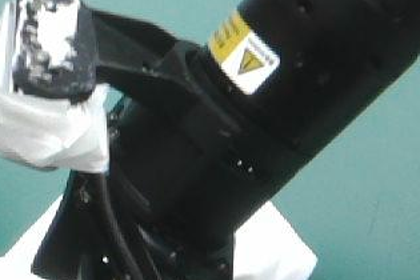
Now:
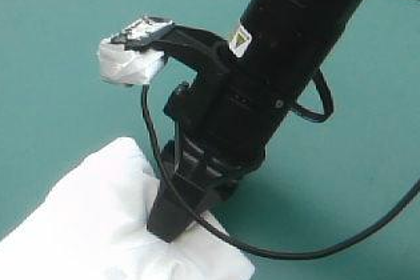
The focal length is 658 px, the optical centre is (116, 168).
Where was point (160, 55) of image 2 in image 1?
moved
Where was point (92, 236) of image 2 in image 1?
hidden
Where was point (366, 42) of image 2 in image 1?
out of view
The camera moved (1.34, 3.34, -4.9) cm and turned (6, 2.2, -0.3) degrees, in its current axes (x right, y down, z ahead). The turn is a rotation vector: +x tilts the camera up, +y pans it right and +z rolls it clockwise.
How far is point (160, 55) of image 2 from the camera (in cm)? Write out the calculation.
Same point in image 1: it moved, so can't triangulate
Depth ≈ 37.0 cm
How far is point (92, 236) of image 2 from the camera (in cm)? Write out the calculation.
Same point in image 1: hidden, so can't triangulate
Depth ≈ 48.8 cm
